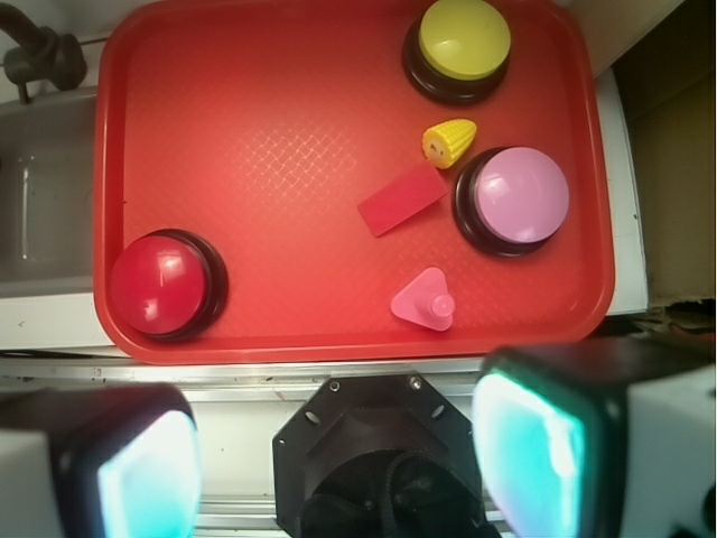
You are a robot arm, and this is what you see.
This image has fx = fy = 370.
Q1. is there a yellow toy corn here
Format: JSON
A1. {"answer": true}

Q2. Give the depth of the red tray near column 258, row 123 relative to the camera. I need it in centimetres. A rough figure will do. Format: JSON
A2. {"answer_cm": 31}

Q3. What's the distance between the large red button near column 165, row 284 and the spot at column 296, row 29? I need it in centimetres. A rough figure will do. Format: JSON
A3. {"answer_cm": 24}

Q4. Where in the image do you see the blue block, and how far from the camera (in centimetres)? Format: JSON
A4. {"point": null, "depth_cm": null}

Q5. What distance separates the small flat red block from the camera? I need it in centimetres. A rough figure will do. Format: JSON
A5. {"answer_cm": 29}

